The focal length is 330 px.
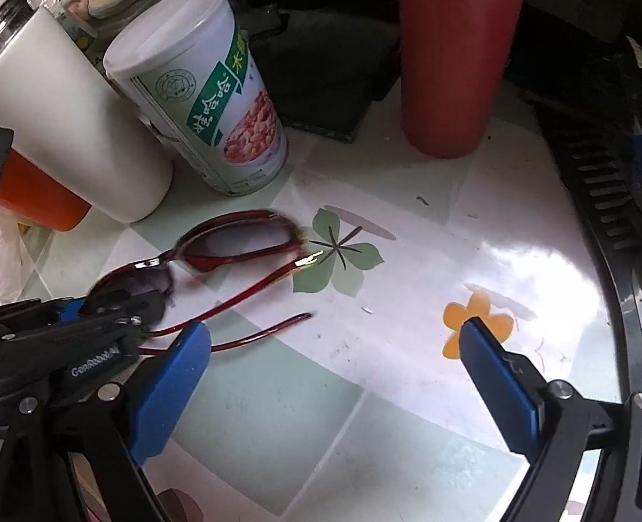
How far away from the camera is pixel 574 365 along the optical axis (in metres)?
0.141

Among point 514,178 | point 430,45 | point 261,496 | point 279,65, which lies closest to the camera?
point 430,45

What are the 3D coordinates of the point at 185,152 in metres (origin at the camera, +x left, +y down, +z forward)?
(0.076, -0.059, 0.164)

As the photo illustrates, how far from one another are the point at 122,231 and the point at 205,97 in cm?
15.0

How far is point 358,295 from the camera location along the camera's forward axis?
0.179 metres

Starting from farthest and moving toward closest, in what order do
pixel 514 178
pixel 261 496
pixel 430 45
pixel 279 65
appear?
pixel 279 65 → pixel 514 178 → pixel 261 496 → pixel 430 45

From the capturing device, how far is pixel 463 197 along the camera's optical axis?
18.3cm

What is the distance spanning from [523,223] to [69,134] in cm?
26.7

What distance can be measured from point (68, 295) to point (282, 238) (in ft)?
0.651

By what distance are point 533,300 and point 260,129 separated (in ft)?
0.597

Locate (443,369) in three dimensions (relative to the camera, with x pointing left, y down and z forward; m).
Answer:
(-0.063, 0.058, 0.159)

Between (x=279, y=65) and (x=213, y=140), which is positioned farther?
(x=279, y=65)

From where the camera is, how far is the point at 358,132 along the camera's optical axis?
0.209 metres

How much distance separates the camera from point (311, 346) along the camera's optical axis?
0.576ft

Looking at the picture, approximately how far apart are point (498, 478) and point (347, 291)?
0.140m

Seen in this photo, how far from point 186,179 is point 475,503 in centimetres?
28.2

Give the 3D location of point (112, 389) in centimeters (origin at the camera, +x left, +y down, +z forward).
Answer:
(5.5, 3.5, 7.0)

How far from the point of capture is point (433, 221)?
18.2 centimetres

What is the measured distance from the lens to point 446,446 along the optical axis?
0.477ft

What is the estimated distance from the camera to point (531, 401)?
0.215 ft

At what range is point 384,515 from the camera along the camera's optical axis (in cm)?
13.9

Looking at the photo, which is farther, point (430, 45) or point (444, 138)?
point (444, 138)

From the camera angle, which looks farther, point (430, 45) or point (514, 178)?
point (514, 178)
